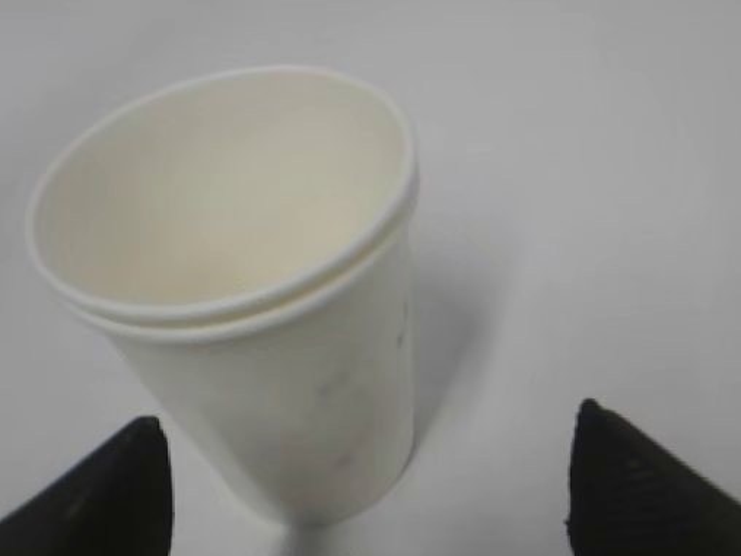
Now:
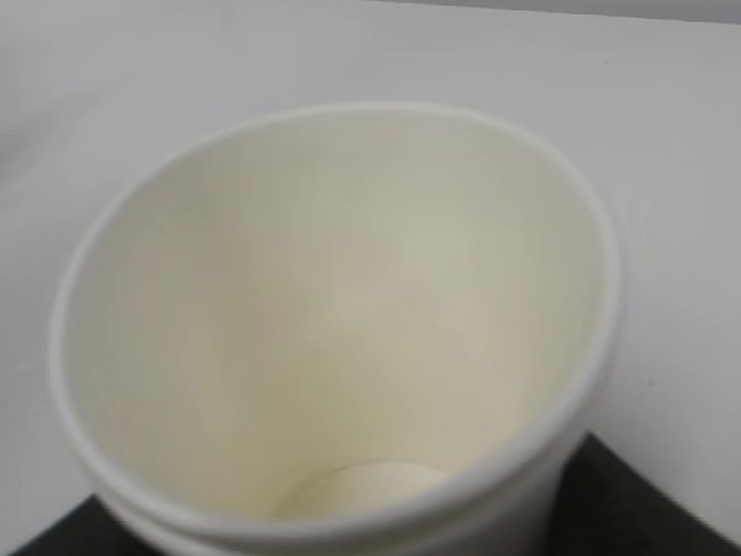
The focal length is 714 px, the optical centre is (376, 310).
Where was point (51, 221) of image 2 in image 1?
out of view
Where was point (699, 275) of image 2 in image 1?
[449, 156]
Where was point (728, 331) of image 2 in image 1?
[468, 190]
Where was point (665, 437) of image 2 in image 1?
[430, 261]
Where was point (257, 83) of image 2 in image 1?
[79, 52]
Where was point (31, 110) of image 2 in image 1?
out of view
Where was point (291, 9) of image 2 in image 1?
out of view
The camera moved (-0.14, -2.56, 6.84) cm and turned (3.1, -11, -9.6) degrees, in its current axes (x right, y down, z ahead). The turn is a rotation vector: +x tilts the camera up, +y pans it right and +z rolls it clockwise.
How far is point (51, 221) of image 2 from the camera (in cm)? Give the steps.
Same point in image 1: out of view, so can't triangulate
Depth by eye ≈ 28.4 cm
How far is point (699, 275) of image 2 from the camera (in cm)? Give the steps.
Same point in image 1: (449, 156)
Lens distortion: small
Without the rotation = (449, 156) rotated by (-3.1, 11, 9.6) degrees = (613, 217)
Parallax in x = 613 - 699 = -86 px
Pixels from centre = 613 - 376 = 237 px
Depth = (focal length × move right - pixels from centre × move ahead) / parallax = (714 × (-0.14) - 237 × 6.84) / (-86) = (-99.96 - 1621.08) / (-86) = -1721.04 / (-86) = 20.0 cm
